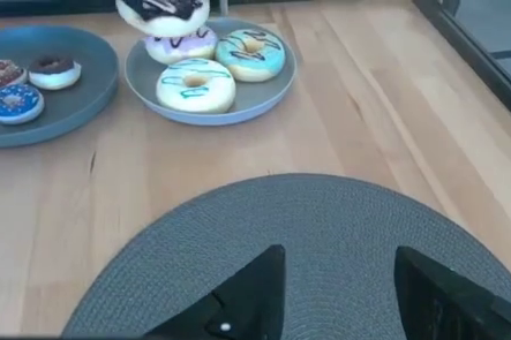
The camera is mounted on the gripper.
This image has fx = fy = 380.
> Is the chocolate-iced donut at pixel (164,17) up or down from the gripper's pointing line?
up
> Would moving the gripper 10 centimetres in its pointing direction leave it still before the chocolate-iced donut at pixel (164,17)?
yes
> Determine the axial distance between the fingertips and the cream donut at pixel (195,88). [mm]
310
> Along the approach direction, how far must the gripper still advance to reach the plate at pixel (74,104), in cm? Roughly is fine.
31
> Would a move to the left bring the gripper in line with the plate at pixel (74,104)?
yes
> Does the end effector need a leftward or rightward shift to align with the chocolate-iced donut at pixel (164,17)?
left
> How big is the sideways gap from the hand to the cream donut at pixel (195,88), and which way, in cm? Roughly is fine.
left 13
